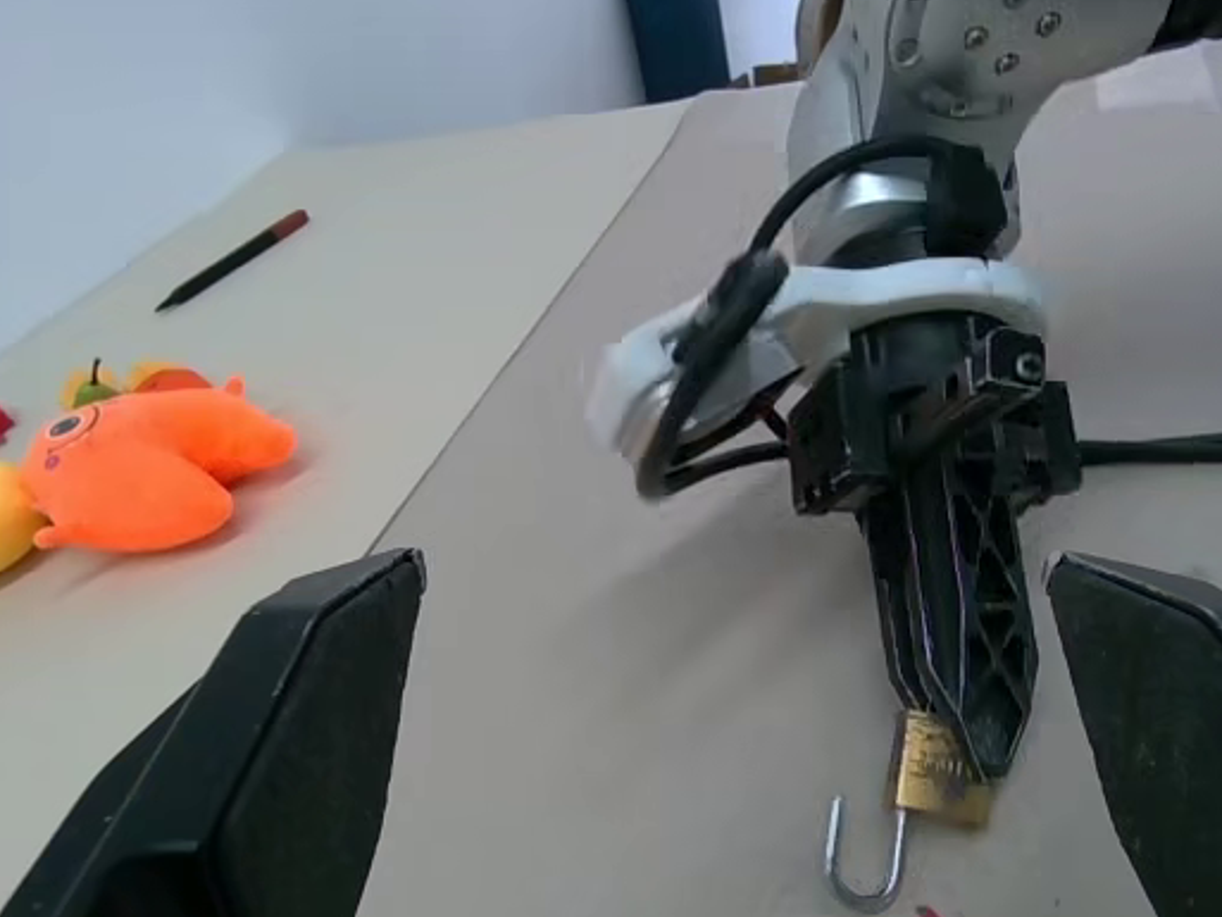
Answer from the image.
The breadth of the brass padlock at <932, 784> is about 2 cm.
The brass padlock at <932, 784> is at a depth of 22 cm.
